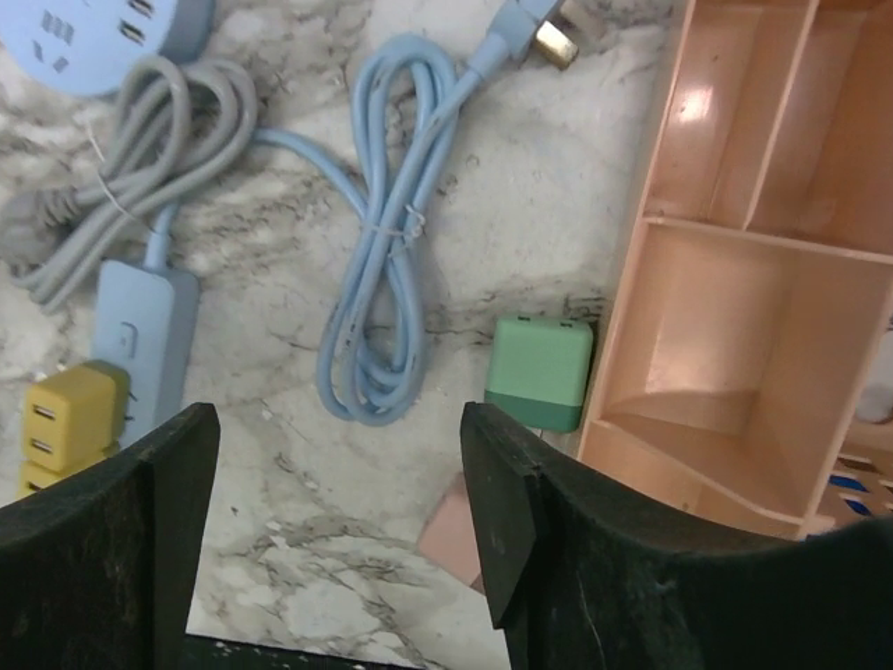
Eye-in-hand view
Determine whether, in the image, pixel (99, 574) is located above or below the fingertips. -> Below
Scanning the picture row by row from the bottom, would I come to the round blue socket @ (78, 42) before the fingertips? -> No
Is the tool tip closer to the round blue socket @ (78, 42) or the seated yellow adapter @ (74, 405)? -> The seated yellow adapter
